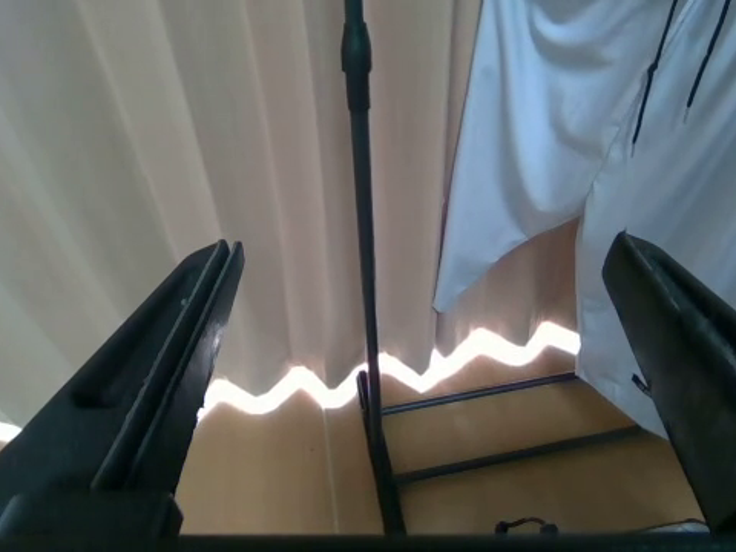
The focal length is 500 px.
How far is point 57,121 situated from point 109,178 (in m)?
0.10

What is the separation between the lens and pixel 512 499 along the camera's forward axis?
0.94 meters

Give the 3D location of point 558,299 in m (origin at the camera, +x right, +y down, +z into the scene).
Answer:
(0.428, 0.053, 1.108)

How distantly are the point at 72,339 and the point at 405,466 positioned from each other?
69.6 cm

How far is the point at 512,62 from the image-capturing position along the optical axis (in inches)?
28.08

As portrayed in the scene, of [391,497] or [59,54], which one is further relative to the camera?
[391,497]

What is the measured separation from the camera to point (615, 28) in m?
0.65

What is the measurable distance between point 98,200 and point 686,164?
84.9cm

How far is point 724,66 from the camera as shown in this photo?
1.828 feet

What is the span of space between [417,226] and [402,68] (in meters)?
0.30

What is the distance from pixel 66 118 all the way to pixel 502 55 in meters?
0.62

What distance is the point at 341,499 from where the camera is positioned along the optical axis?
963mm

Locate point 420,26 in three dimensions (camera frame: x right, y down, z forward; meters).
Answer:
(0.075, -0.355, 0.705)

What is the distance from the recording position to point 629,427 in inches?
40.57

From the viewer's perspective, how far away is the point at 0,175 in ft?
2.40

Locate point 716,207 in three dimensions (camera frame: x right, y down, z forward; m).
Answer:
(0.452, -0.089, 0.628)

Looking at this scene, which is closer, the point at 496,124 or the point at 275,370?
the point at 496,124

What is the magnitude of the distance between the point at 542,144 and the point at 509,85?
0.334 ft

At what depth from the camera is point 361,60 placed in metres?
0.64

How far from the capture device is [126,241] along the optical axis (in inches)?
33.15
